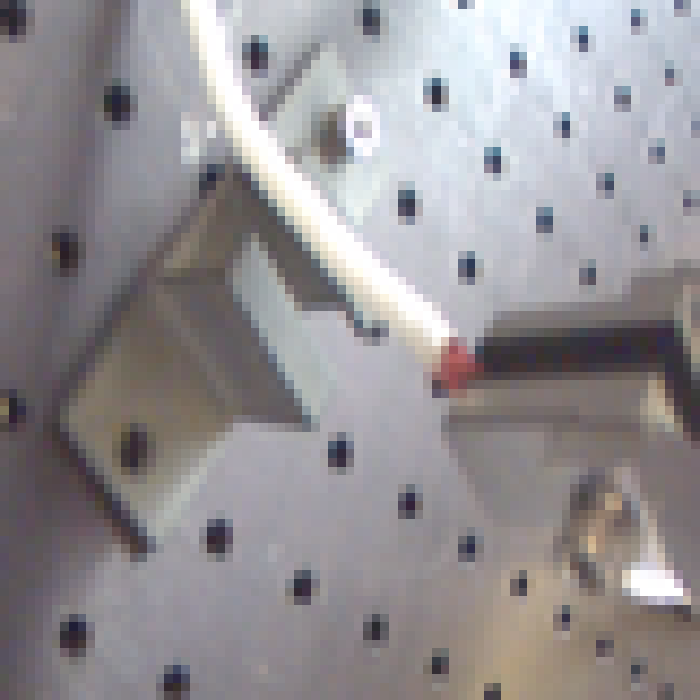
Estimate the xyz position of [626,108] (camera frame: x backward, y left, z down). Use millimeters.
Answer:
(-286, -91, -60)

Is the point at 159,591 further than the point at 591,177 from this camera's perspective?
No

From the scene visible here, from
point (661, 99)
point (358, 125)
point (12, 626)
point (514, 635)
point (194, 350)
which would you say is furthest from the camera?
point (661, 99)

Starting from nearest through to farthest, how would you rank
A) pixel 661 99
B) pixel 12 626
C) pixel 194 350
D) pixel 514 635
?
pixel 12 626 < pixel 194 350 < pixel 514 635 < pixel 661 99

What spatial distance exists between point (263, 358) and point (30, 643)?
59 mm

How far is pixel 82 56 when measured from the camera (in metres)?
0.16

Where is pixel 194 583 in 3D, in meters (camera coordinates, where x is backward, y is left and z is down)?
(-0.182, 0.032, 0.036)

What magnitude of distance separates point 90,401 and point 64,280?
0.70 inches

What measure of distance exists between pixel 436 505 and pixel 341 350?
4.3 centimetres

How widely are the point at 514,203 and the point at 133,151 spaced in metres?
0.11

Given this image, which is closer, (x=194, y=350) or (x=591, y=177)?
(x=194, y=350)

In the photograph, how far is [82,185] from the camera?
16.5 centimetres

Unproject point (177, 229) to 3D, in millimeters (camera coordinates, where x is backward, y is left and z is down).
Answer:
(-179, 34, -18)

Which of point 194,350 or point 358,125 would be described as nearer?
point 194,350

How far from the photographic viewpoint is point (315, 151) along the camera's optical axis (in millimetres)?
196

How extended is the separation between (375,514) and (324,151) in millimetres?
65

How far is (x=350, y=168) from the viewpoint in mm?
204

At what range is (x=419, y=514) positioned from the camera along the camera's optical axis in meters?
0.22

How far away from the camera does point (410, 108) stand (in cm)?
22.0

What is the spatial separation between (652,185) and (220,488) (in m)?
0.18

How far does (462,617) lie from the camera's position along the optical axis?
23.5 cm

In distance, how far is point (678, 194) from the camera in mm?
306

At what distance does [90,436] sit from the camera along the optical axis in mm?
162
